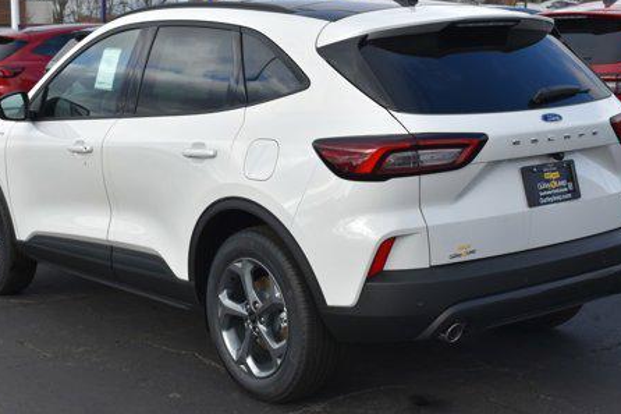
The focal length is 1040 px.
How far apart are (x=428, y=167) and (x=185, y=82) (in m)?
1.46

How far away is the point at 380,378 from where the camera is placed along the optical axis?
483 centimetres

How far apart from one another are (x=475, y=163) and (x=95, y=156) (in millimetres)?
2121

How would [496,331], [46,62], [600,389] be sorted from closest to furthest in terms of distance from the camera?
[600,389], [496,331], [46,62]

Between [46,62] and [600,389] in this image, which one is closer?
[600,389]

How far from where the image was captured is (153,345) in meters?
5.37

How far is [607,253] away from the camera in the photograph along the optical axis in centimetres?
444

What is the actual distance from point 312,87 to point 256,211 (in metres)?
0.56

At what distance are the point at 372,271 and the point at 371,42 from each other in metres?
0.96

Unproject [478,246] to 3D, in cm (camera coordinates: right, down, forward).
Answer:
(65, 15, 403)

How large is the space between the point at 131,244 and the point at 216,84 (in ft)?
3.05

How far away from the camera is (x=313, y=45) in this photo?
14.1 ft

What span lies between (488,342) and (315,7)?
1957 millimetres

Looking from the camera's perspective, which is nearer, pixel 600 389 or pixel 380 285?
pixel 380 285

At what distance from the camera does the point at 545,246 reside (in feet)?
14.0

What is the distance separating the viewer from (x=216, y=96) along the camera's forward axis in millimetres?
4661

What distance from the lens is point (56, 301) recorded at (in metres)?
6.26

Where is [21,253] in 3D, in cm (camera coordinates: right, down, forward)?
(-170, 27, 609)

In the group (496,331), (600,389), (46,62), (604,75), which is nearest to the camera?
(600,389)

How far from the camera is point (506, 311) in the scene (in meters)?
4.09

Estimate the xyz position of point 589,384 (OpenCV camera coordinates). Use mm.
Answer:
(1261, 798, 4712)

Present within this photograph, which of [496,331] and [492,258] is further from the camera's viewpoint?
[496,331]

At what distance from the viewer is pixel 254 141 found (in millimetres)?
4329
